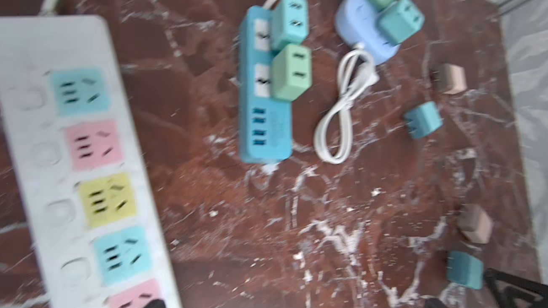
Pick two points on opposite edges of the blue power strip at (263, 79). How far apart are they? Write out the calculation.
True size ≈ 16.2 cm
Edges: (263, 8), (265, 162)
Size in pixels = sqrt((265 - 263)^2 + (162 - 8)^2) = 154 px
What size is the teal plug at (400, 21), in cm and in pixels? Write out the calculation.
True size ≈ 4.6 cm
Edges: (389, 7), (412, 35)
Size in pixels = sqrt((412 - 389)^2 + (35 - 7)^2) = 36 px
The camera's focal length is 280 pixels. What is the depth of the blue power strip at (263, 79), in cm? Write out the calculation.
Distance from the camera = focal length * true size / size in pixels = 280 * 16.2 / 154 = 29.5 cm
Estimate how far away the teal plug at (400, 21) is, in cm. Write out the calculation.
Distance from the camera = focal length * true size / size in pixels = 280 * 4.6 / 36 = 35.8 cm
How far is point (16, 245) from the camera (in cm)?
21.9
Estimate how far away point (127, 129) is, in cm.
23.9
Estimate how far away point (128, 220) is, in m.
0.23
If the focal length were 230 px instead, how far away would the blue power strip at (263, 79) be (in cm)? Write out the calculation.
Distance from the camera = focal length * true size / size in pixels = 230 * 16.2 / 154 = 24.2 cm
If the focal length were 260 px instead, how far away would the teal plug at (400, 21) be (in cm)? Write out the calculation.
Distance from the camera = focal length * true size / size in pixels = 260 * 4.6 / 36 = 33.2 cm
